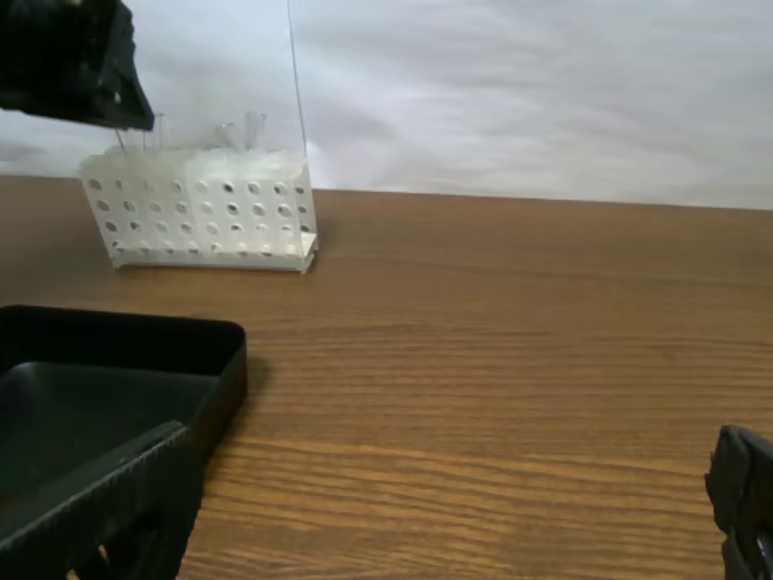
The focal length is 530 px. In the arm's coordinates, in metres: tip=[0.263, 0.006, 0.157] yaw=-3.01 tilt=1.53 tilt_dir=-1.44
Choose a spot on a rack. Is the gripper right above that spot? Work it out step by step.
Rack: at (205, 210)
Spot straight below the gripper: below the picture
Offset right in the picture ≈ -0.217 m
Offset up in the picture ≈ 0.348 m
Picture right, in the arm's axes = (cos(yaw), sin(yaw)) = (cos(-3.01), sin(-3.01)) = (-0.991, -0.131)
Picture up, in the arm's axes = (-sin(yaw), cos(yaw)) = (0.131, -0.991)
Move = offset right × picture right + offset up × picture up = -0.217 × (-0.991, -0.131) + 0.348 × (0.131, -0.991) = (0.261, -0.316) m
Goal = tip + move = (0.263, 0.006) + (0.261, -0.316) = (0.524, -0.310) m
Distance to move = √(0.261² + (-0.316)²) = 0.410 m
Lined up (within 0.02 m)? 0.410 ≥ 0.02, so no
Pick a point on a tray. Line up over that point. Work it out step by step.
Tray: at (86, 387)
Spot straight below the gripper: below the picture
Offset right in the picture ≈ -0.240 m
Offset up in the picture ≈ 0.188 m
Picture right, in the arm's axes = (cos(yaw), sin(yaw)) = (cos(-3.01), sin(-3.01)) = (-0.991, -0.131)
Picture up, in the arm's axes = (-sin(yaw), cos(yaw)) = (0.131, -0.991)
Move = offset right × picture right + offset up × picture up = -0.240 × (-0.991, -0.131) + 0.188 × (0.131, -0.991) = (0.262, -0.155) m
Goal = tip + move = (0.263, 0.006) + (0.262, -0.155) = (0.525, -0.149) m
Distance to move = √(0.262² + (-0.155)²) = 0.304 m
Lined up already (within 0.02 m)? 0.304 ≥ 0.02, so no
